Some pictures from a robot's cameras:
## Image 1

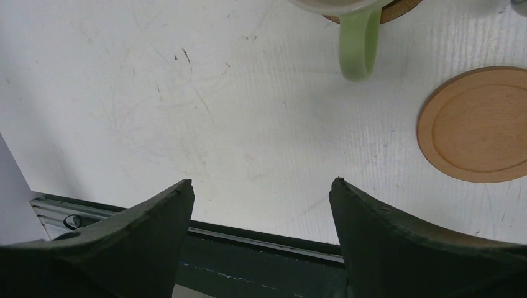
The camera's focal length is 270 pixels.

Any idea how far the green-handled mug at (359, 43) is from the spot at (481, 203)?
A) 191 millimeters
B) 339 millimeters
A
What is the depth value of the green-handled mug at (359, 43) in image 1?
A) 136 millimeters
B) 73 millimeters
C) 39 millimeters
A
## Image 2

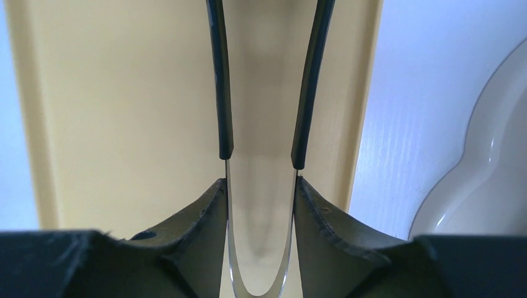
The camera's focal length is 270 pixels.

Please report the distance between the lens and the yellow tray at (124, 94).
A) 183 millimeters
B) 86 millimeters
A
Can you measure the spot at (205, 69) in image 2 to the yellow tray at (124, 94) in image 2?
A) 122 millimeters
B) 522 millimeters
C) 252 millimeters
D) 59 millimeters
D
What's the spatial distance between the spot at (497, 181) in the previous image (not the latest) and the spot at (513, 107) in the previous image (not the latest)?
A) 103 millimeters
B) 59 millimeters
B
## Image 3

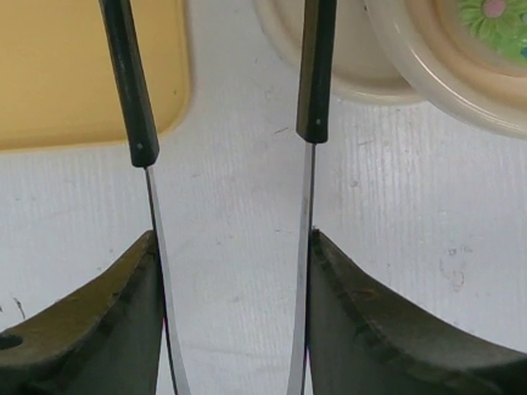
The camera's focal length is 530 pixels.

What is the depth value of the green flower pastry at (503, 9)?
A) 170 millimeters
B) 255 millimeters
A
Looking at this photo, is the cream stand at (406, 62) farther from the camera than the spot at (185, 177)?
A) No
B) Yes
A
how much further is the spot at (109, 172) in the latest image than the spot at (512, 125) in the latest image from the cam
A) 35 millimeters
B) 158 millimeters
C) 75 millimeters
B
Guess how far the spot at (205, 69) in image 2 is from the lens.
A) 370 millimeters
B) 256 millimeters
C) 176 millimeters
C
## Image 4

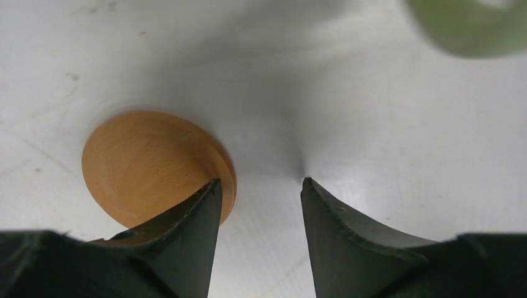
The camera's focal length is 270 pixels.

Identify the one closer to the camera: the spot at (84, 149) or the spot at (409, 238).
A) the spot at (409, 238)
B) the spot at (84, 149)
A
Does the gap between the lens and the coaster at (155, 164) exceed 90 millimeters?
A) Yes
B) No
A
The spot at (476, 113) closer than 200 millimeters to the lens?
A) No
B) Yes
B
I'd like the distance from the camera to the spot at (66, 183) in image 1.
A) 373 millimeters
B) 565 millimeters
B
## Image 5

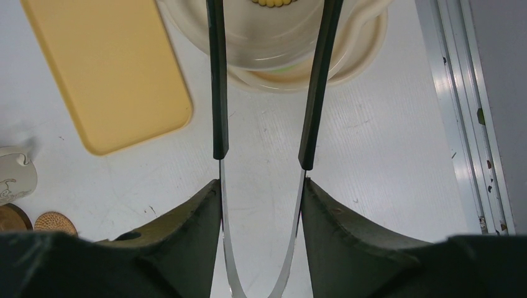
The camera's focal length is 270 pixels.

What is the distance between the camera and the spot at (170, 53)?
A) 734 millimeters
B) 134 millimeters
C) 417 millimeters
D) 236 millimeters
C
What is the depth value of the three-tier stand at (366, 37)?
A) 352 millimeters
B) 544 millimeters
A
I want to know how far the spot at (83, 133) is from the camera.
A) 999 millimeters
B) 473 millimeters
B
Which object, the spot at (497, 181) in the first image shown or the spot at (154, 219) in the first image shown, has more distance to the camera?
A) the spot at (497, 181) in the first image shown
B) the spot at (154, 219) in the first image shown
A
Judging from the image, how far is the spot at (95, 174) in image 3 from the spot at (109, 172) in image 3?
10 millimeters
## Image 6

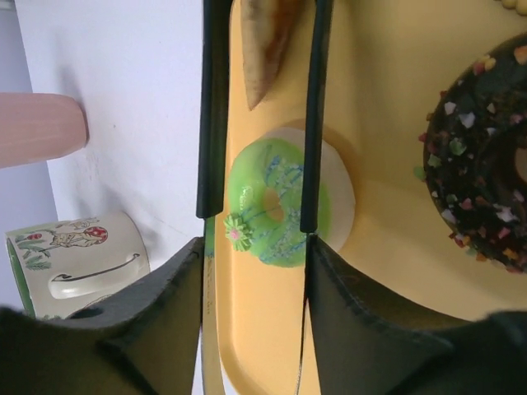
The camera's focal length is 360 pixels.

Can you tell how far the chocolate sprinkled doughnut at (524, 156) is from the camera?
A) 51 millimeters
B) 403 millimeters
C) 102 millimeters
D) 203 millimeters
C
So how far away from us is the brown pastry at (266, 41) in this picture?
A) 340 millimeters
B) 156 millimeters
B
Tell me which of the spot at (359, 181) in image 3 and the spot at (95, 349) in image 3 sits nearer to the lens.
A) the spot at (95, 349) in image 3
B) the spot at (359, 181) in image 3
A
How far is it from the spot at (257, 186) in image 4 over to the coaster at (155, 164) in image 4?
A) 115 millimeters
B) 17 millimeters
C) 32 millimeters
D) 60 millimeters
D
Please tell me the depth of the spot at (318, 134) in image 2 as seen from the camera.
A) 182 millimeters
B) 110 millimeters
A
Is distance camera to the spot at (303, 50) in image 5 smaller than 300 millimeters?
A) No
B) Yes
B
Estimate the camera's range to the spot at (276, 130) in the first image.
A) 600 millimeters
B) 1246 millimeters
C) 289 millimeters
C
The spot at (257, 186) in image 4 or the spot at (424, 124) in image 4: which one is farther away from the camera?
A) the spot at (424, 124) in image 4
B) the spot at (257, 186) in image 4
B
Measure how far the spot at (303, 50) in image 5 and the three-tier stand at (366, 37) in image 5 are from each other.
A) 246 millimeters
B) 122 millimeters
A
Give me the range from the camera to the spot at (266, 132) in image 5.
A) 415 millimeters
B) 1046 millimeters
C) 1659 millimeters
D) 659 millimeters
A
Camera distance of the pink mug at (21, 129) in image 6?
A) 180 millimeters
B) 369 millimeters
B
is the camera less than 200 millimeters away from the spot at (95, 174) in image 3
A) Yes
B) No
B
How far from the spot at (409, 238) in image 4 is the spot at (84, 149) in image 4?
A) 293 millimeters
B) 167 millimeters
B
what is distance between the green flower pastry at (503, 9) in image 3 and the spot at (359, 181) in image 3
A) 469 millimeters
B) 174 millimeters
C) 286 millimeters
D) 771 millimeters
B
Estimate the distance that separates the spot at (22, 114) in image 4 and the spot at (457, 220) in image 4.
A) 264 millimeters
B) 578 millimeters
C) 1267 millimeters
A
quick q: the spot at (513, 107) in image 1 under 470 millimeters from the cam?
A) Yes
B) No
A
